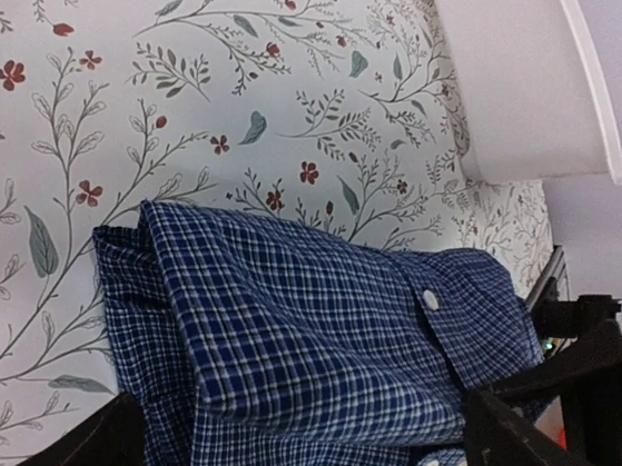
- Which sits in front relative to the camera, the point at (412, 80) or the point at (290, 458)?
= point at (290, 458)
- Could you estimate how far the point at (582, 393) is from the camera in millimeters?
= 157
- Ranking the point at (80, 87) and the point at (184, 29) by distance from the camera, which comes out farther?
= point at (184, 29)
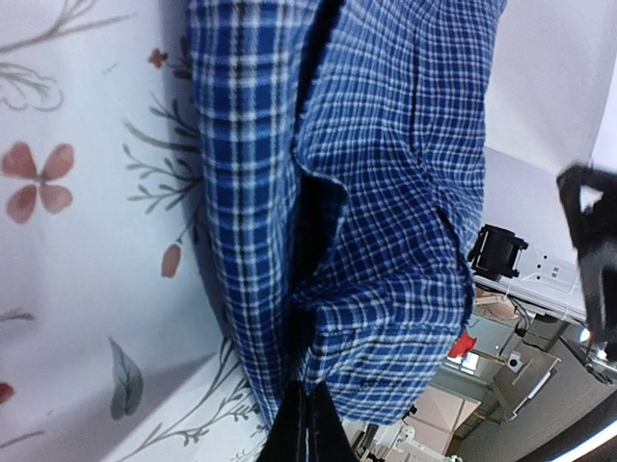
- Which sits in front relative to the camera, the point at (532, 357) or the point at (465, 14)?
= point at (465, 14)
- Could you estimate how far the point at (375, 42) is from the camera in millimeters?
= 96
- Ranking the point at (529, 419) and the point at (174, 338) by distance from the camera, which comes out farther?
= point at (529, 419)
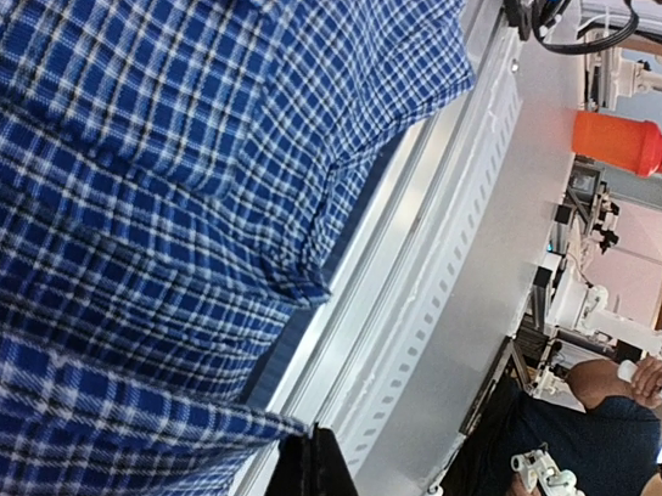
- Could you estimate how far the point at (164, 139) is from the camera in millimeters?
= 70
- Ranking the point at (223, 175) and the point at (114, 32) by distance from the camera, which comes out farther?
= point at (223, 175)
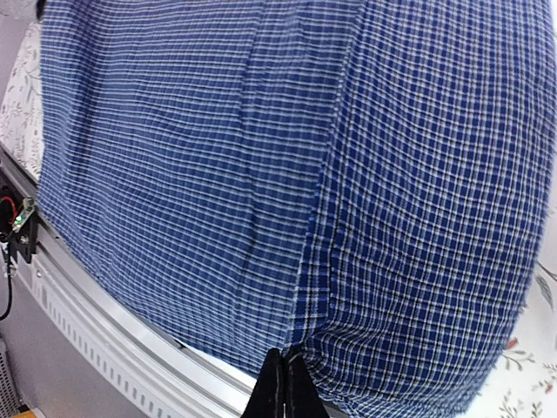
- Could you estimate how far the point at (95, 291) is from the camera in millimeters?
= 239
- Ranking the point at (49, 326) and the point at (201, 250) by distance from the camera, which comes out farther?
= point at (49, 326)
